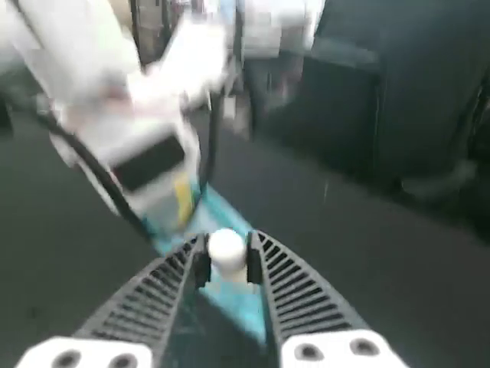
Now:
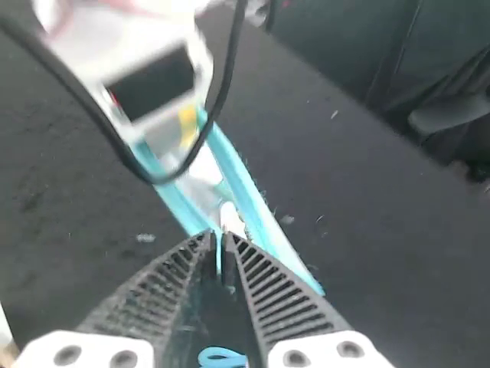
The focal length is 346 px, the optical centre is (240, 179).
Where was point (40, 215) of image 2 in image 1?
[59, 320]
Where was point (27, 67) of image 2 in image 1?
[52, 185]
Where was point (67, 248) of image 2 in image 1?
hidden
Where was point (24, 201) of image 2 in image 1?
[44, 307]
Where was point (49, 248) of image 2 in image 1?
hidden
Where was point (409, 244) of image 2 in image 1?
[444, 312]
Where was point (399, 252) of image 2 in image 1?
[434, 322]
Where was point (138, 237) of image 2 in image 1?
hidden
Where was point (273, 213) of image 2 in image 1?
hidden
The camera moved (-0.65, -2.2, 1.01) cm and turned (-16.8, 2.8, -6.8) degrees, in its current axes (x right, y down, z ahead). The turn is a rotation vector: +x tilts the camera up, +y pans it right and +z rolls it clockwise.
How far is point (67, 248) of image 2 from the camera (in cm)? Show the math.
Same point in image 1: hidden, so can't triangulate
Estimated depth: about 30.5 cm
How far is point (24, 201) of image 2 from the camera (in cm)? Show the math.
Same point in image 1: (44, 307)
Lens distortion: small
With the camera's turn undone = (44, 307) rotated by (16.8, -2.8, 6.8) degrees = (24, 178)
Shift in y = 178 - 201 = -23 px
Pixels from centre = 178 - 179 = -1 px
Depth = (focal length * move down - pixels from centre * move ahead) / shift = (346 * (-2.2) - (-1) * 1.01) / (-23) = (-761.2 - (-1.01)) / (-23) = -760.19 / (-23) = 33.1 cm
